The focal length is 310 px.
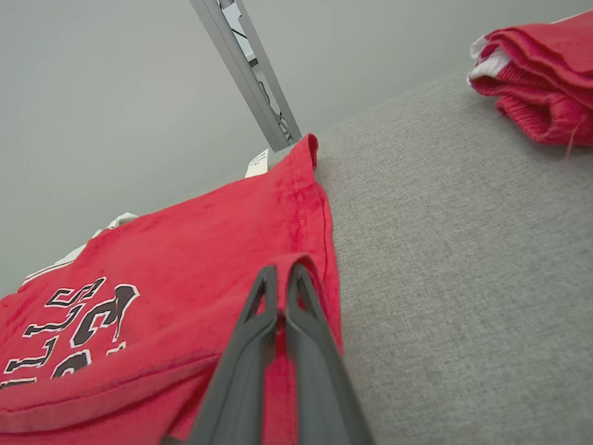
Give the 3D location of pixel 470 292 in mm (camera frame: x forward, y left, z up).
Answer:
(130, -73, -30)

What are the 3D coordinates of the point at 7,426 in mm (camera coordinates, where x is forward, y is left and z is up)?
(147, 163, -115)

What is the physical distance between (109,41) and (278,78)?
29.0 centimetres

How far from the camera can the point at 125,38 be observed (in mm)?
505

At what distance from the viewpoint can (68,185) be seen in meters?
0.65

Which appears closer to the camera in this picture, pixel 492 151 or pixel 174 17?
pixel 492 151

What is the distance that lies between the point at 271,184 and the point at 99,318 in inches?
6.69

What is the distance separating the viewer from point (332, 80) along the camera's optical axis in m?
0.58

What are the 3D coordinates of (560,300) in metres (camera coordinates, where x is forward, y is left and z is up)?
(0.115, -0.099, -0.029)

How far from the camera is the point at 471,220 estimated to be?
0.16 metres

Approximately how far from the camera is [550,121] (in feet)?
0.54

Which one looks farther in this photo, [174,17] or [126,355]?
[174,17]

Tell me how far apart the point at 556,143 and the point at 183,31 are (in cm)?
54.8

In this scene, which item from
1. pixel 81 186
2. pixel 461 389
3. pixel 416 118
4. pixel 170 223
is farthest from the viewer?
pixel 81 186

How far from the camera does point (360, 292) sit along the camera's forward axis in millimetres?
150

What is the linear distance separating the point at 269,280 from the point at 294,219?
11.5cm

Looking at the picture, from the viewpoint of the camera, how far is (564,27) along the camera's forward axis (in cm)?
17.5

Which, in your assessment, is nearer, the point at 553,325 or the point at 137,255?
the point at 553,325

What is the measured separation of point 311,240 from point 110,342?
0.15m

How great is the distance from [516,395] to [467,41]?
61.6cm

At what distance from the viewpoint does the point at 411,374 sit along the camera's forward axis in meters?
0.12

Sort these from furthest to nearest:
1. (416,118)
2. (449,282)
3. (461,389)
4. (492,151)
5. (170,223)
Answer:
(170,223) → (416,118) → (492,151) → (449,282) → (461,389)

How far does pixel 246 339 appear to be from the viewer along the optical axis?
0.232ft
